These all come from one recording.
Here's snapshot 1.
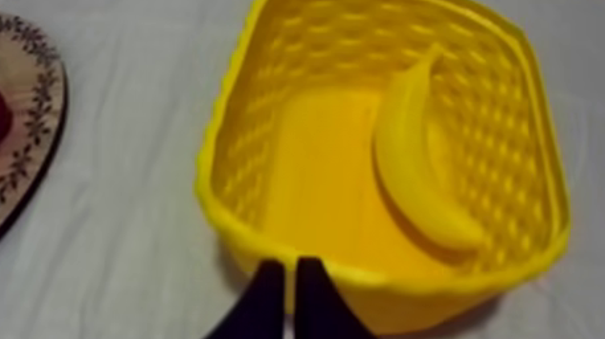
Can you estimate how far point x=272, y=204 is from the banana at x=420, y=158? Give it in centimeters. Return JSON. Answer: {"answer_cm": 10.5}
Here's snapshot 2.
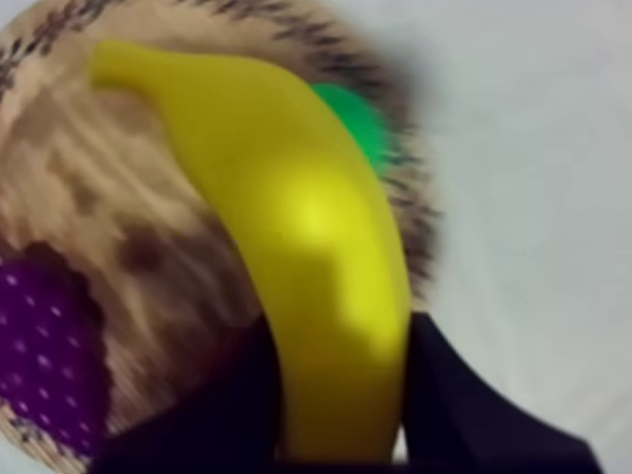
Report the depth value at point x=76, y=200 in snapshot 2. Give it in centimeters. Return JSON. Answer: {"answer_cm": 26.9}
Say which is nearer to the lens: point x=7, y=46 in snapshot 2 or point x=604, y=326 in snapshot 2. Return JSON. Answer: {"answer": "point x=7, y=46 in snapshot 2"}
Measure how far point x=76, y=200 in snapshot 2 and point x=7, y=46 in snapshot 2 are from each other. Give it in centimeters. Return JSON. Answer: {"answer_cm": 9.9}
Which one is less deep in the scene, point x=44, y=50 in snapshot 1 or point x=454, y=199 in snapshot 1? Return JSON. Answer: {"answer": "point x=454, y=199 in snapshot 1"}
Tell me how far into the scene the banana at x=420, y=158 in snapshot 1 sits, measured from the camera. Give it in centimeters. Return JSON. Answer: {"answer_cm": 34.5}
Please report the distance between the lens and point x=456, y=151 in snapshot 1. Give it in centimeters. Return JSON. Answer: {"answer_cm": 36.1}
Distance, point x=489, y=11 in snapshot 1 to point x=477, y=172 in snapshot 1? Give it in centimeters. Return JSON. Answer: {"answer_cm": 10.9}
